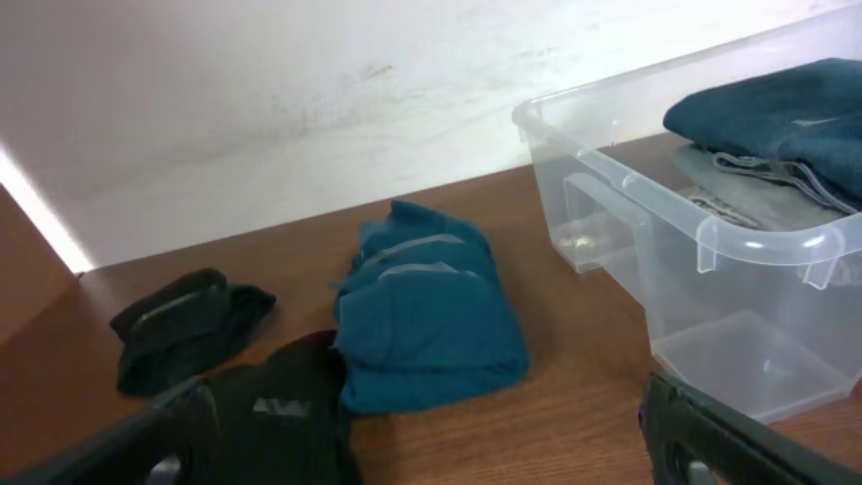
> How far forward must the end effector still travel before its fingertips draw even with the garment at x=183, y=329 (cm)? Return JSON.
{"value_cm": 24.4}
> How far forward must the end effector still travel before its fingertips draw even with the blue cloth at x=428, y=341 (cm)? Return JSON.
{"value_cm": 14.9}
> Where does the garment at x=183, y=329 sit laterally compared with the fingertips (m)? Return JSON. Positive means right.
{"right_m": -0.223}
